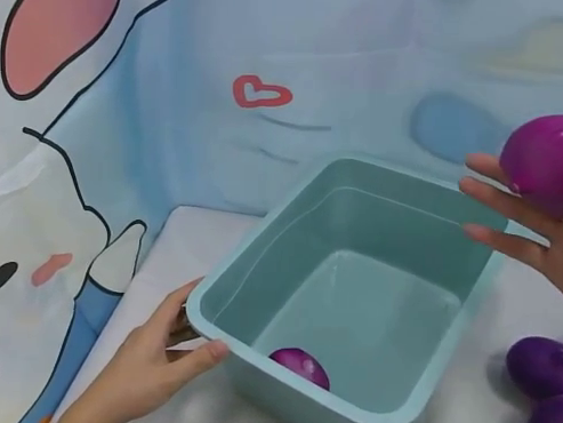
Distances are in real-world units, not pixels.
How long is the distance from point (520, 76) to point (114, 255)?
0.529 meters

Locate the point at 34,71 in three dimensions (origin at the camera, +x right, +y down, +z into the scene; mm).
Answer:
(-222, -140, 472)

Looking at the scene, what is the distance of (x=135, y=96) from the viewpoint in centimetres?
66.4

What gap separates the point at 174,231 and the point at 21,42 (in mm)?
451

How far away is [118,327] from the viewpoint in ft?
2.432

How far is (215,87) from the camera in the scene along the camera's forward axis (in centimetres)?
65.2

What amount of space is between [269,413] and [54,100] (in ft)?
1.431

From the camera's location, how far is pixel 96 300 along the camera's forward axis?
709 millimetres

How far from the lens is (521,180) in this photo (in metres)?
0.380

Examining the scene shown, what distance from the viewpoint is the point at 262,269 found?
63.8cm

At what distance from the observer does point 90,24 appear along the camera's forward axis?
52.0 centimetres

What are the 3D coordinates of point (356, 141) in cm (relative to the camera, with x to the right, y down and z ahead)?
(8.7, -9.4, 68.2)

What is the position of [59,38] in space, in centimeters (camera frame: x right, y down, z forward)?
(-20.7, -17.9, 48.9)

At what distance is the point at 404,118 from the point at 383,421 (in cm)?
35.4

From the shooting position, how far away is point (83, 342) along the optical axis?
687 millimetres

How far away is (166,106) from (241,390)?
1.274ft

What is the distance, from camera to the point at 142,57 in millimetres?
628
